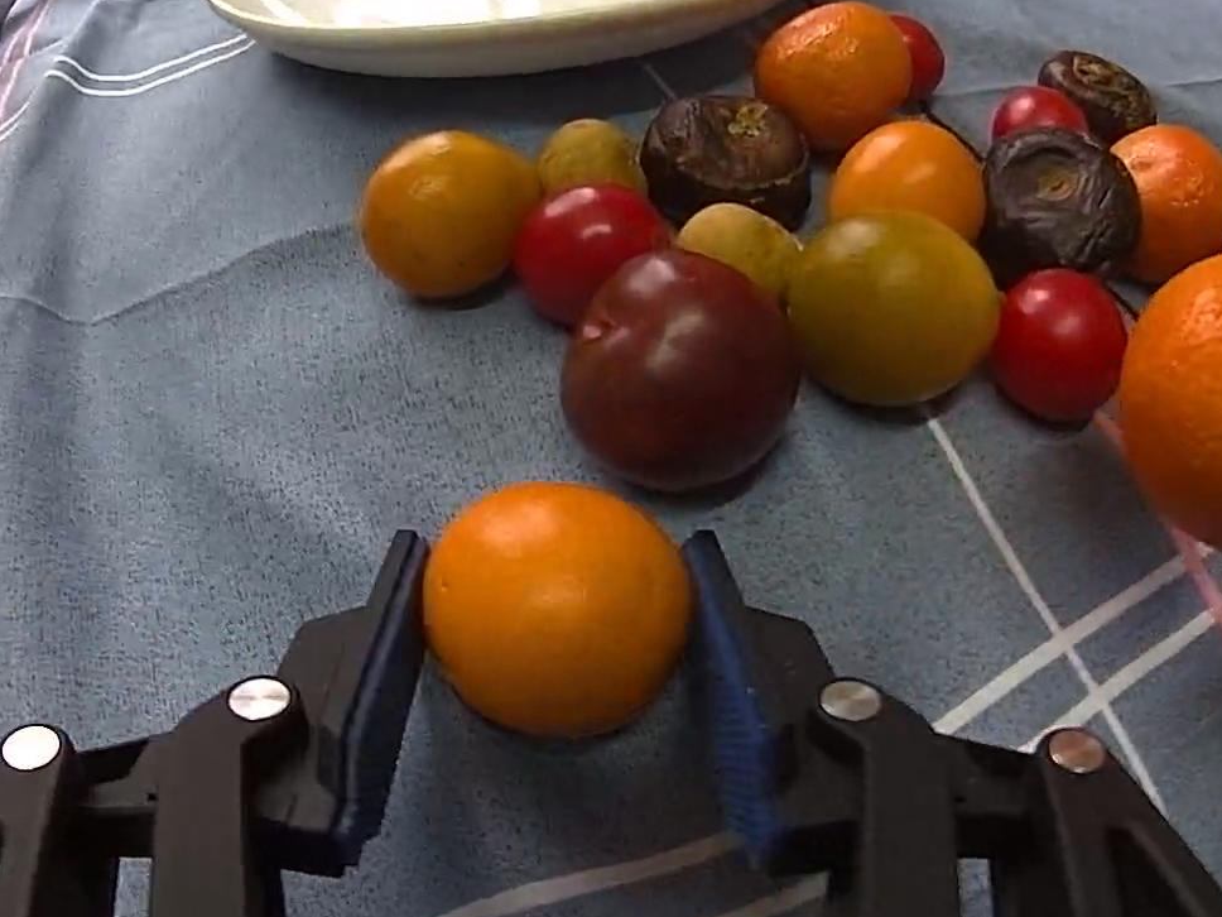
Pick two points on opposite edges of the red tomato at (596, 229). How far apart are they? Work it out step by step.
True size: about 3.1 cm
Endpoints: (526, 292), (638, 192)
Size in pixels = sqrt((638 - 526)^2 + (292 - 192)^2) = 150 px
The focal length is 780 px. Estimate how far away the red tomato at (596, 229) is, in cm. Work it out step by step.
Depth = focal length * true size / size in pixels = 780 * 3.1 / 150 = 16.1 cm
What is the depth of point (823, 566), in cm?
12.7
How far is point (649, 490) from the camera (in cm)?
14.1
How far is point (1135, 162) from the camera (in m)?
0.15
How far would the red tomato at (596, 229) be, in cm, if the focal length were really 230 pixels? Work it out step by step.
Depth = focal length * true size / size in pixels = 230 * 3.1 / 150 = 4.8 cm
